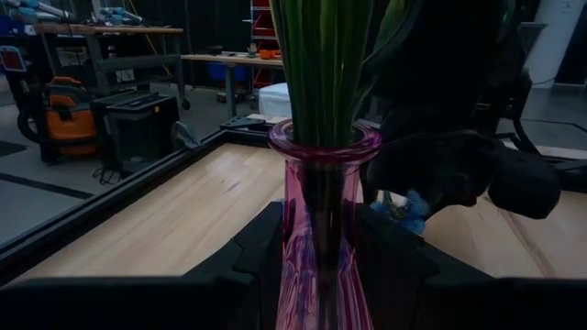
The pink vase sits 29 mm from the gripper's fingertips.
